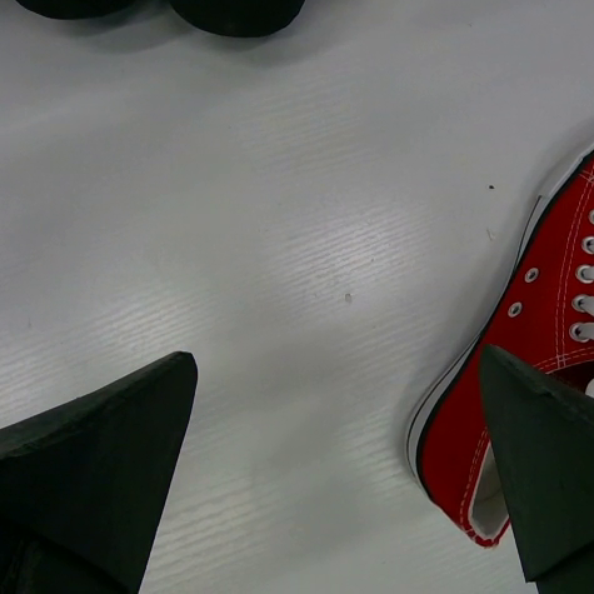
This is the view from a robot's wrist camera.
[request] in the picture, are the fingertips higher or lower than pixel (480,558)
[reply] higher
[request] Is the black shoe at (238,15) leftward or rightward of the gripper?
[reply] left
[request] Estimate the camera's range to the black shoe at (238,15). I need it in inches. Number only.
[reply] 9.0
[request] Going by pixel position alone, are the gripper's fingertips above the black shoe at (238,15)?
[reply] no
